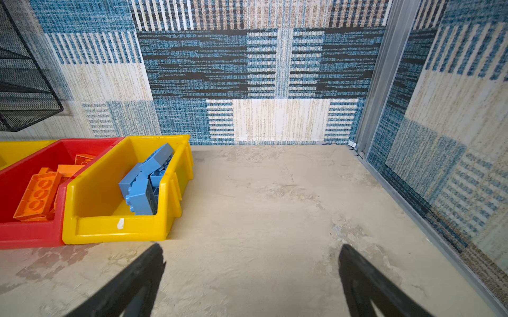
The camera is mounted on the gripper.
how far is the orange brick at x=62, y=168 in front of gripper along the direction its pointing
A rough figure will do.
About 0.19 metres.
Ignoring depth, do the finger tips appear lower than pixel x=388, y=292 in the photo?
No.
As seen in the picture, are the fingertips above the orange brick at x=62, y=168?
No.
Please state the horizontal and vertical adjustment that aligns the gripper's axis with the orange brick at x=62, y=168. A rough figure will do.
It's 0.31 metres left and 0.06 metres down in the gripper's frame.
